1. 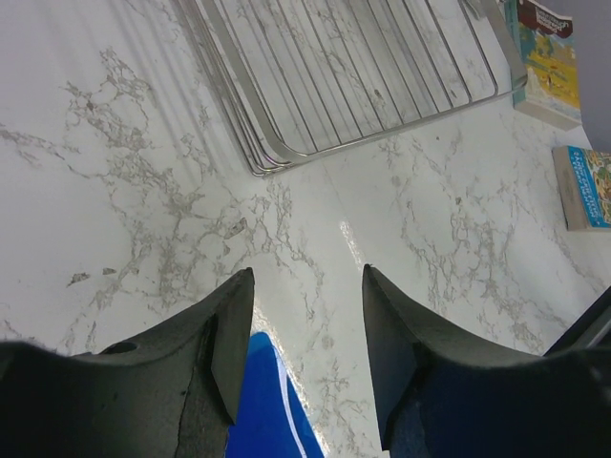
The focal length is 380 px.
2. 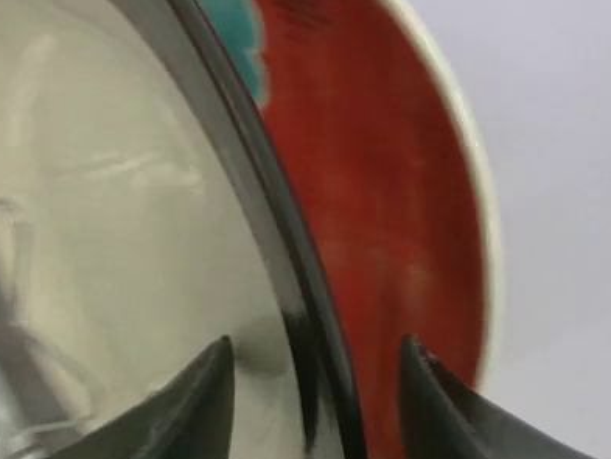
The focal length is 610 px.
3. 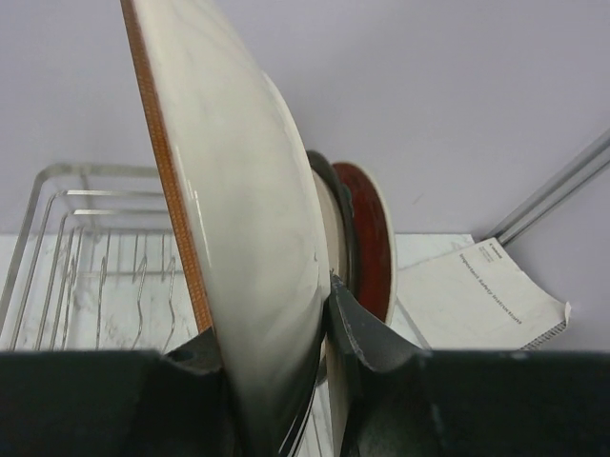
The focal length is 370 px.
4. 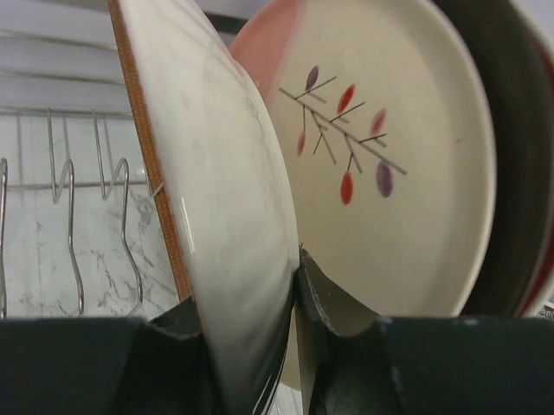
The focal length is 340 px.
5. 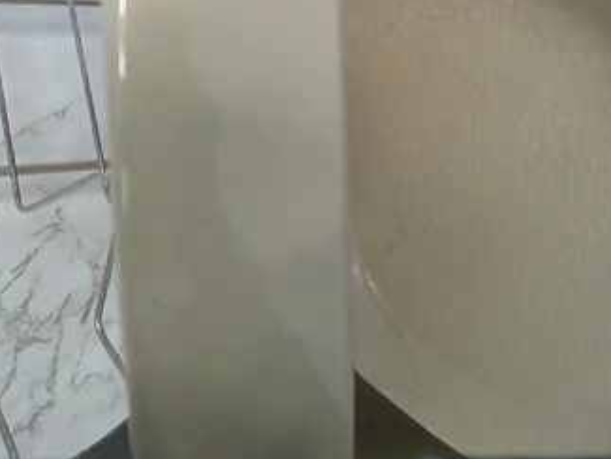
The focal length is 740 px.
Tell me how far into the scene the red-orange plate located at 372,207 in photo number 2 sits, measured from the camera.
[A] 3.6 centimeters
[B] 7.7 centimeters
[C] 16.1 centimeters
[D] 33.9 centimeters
[C]

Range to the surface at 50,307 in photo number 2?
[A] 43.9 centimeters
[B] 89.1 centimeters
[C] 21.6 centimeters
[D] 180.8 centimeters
[C]

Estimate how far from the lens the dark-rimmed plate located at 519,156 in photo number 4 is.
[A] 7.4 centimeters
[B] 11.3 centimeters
[B]

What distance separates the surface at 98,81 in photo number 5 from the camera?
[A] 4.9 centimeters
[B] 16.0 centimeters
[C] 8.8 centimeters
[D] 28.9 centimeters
[D]

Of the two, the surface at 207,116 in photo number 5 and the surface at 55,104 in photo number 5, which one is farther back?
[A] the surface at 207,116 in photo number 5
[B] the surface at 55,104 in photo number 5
[B]

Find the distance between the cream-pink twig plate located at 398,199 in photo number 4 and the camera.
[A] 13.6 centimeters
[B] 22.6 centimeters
[A]

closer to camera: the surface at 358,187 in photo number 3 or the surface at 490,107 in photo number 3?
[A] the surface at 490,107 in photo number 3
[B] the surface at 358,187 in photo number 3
[B]

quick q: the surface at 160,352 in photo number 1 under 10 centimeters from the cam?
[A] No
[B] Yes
[B]

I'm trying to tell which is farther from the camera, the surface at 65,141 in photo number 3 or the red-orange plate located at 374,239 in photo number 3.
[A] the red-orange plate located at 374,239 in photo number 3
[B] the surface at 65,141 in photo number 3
[B]

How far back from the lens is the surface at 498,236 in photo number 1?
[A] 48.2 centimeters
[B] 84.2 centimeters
[A]

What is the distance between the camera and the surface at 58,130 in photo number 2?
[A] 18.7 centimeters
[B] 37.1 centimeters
[A]

